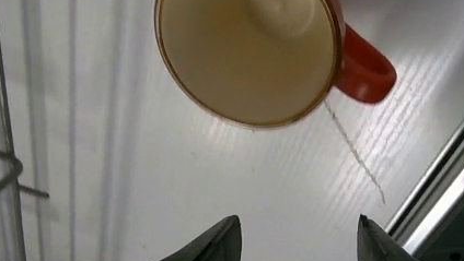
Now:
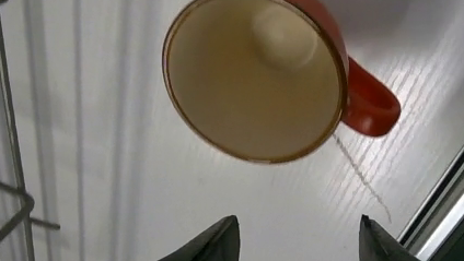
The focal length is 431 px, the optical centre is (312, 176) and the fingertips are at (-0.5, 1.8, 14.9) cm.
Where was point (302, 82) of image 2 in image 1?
[298, 49]
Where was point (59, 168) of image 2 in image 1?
[51, 139]
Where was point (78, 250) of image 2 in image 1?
[68, 226]
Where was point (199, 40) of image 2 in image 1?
out of view
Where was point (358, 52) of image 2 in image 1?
[355, 24]
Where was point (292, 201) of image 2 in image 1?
[285, 178]
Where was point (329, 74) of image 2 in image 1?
[325, 36]
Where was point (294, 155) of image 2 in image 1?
[287, 120]
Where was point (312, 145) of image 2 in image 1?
[305, 110]
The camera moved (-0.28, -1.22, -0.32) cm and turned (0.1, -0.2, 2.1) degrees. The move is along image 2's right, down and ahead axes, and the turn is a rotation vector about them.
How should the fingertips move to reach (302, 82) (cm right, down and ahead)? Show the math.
Match in image 1: (298, 49)
Lens distortion: small
Corrected for the turn = (298, 49) rotated by (-0.1, 0.2, -2.1) degrees = (295, 50)
Disparity in y = 50 - 82 = -32 px
Pixels from centre = 50 - 176 = -126 px
Depth = (focal length * move down - pixels from centre * move ahead) / disparity = (431 * (-1.22) - (-126) * (-0.32)) / (-32) = (-525.82 - 40.32) / (-32) = -566.14 / (-32) = 17.7 cm
Right of the camera = (x - centre x) * depth / focal length = (302 - 312) * 17.7 / 431 = -0.4 cm
Down from the camera = (y - centre y) * depth / focal length = (82 - 176) * 17.7 / 431 = -3.9 cm
Offset = (right, down, depth) - fingertips = (-0.4, -3.9, 17.7) - (-0.5, 1.8, 14.9) = (0.1, -5.7, 2.8) cm
Would closing now pinch that exact spot? no
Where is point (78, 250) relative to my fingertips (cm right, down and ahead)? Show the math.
Match in image 1: (68, 226)
Lens distortion: small, but the point shifts too little to triangulate reliably
Depth ≈ 30.8 cm
Right of the camera ≈ -16.9 cm
Down from the camera ≈ 5.4 cm
Offset = (right, down, depth) - fingertips = (-16.9, 5.4, 30.8) - (-0.5, 1.8, 14.9) = (-16.4, 3.6, 15.9) cm
Would closing now pinch that exact spot? no
